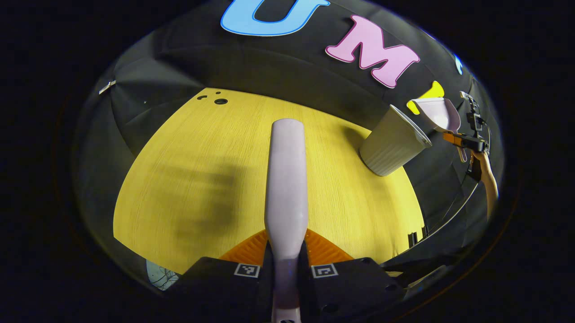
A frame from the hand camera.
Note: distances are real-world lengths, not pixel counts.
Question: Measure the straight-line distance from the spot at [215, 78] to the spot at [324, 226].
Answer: 0.780 meters

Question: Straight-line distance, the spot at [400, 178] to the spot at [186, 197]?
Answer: 0.867 meters

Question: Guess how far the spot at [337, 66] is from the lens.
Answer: 0.433 meters

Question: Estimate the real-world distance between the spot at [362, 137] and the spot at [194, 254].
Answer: 0.825 meters

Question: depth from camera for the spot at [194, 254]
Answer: 0.177 meters

